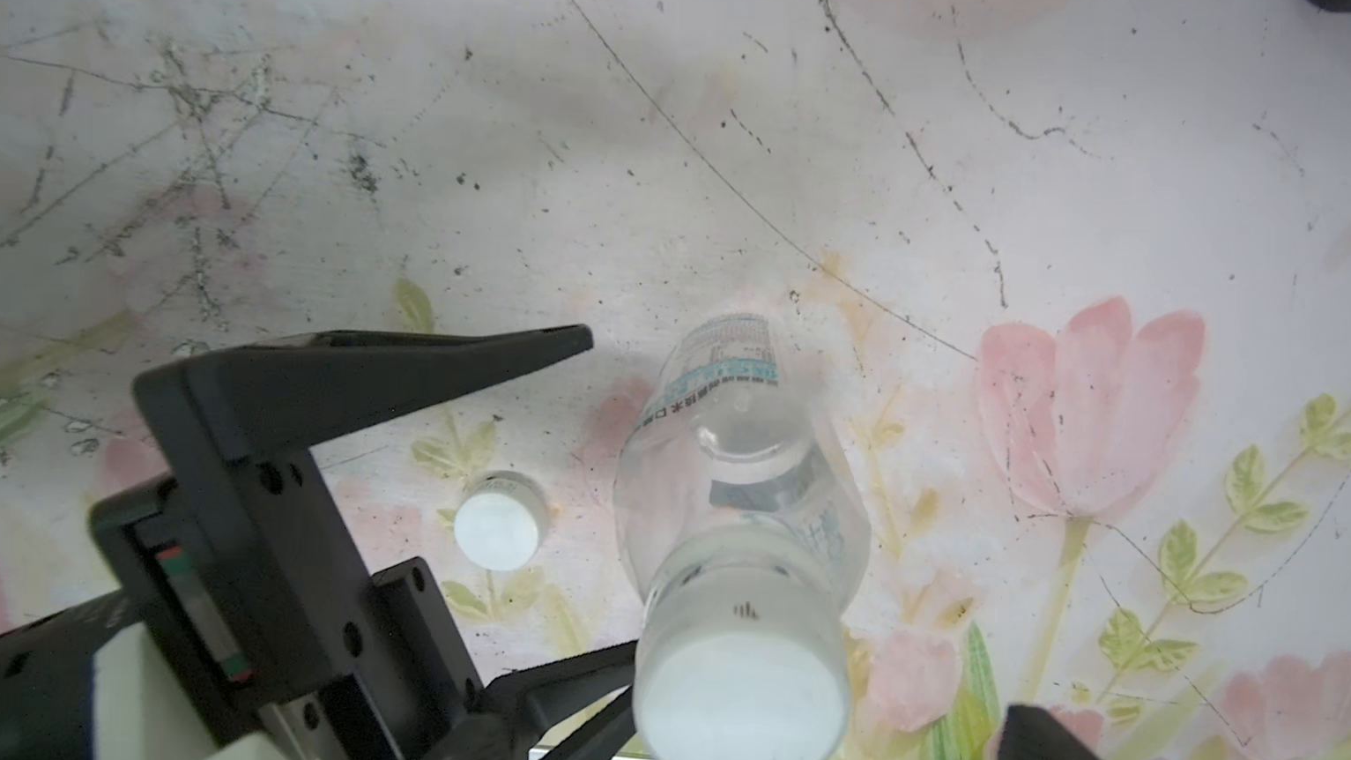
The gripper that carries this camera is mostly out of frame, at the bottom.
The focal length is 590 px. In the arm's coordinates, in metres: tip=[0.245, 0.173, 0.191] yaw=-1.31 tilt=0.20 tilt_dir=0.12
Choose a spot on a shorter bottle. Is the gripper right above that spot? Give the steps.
Shorter bottle: pixel (769, 654)
Spot straight below the gripper: (749, 700)
Offset right in the picture ≈ 0.003 m
Offset up in the picture ≈ 0.008 m
Picture right, in the arm's axes = (cos(yaw), sin(yaw)) = (cos(-1.31), sin(-1.31)) = (0.258, -0.966)
Picture up, in the arm's axes = (-sin(yaw), cos(yaw)) = (0.966, 0.258)
Move = offset right * picture right + offset up * picture up = 0.003 * (0.258, -0.966) + 0.008 * (0.966, 0.258) = (0.009, -0.001) m
New position = tip + move = (0.245, 0.173) + (0.009, -0.001) = (0.254, 0.172) m
Distance to move = sqrt(0.009^2 + (-0.001)^2) = 0.009 m
Lined up (within 0.02 m)? 0.009 < 0.02, so yes
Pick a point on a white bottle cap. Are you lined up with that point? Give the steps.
White bottle cap: pixel (500, 518)
Spot straight below the gripper: (749, 700)
Offset right in the picture ≈ -0.110 m
Offset up in the picture ≈ -0.045 m, after correcting for the viewing angle (in raw pixels, the point is above the landing spot)
Picture right, in the arm's axes = (cos(yaw), sin(yaw)) = (cos(-1.31), sin(-1.31)) = (0.258, -0.966)
Picture up, in the arm's axes = (-sin(yaw), cos(yaw)) = (0.966, 0.258)
Move = offset right * picture right + offset up * picture up = -0.110 * (0.258, -0.966) + (-0.045) * (0.966, 0.258) = (-0.072, 0.095) m
New position = tip + move = (0.245, 0.173) + (-0.072, 0.095) = (0.173, 0.268) m
Distance to move = sqrt((-0.072)^2 + 0.095^2) = 0.119 m
Lined up (within 0.02 m)? 0.119 >= 0.02, so no
